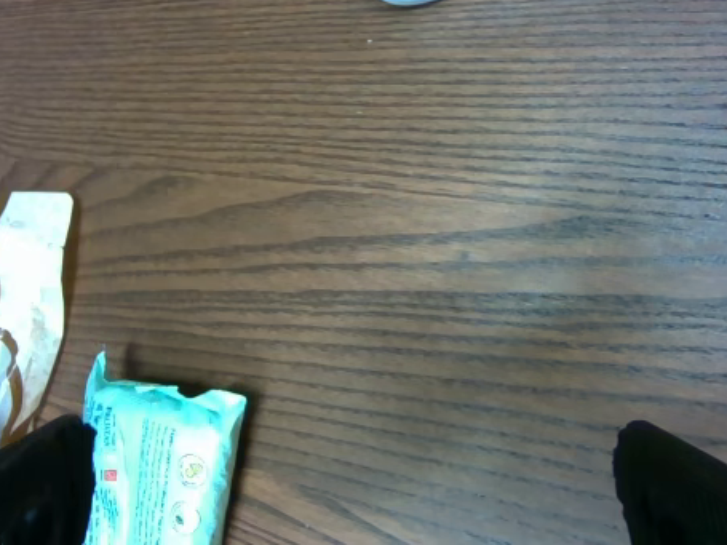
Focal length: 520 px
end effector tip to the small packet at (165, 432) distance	138 millimetres
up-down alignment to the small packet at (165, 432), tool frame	down: 76 millimetres
